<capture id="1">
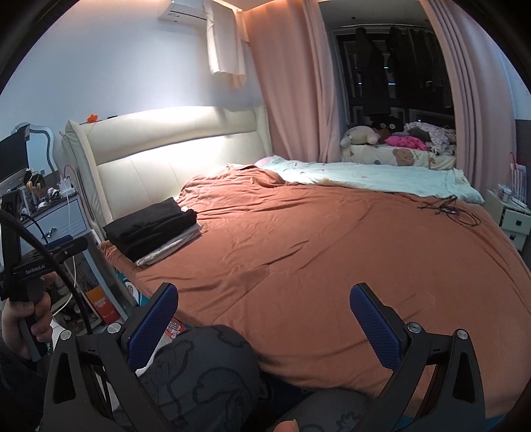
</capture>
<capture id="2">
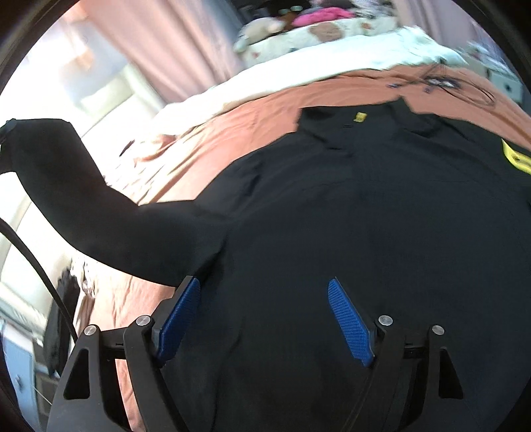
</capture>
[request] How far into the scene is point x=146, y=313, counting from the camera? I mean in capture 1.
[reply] 7.3 centimetres
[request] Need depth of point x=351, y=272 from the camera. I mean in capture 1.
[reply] 28.3 centimetres
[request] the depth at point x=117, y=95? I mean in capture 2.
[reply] 89.5 centimetres
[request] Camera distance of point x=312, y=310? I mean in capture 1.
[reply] 23.1 centimetres
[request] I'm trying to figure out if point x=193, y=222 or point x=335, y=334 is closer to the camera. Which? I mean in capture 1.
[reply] point x=335, y=334
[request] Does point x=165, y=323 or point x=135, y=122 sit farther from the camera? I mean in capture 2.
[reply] point x=135, y=122
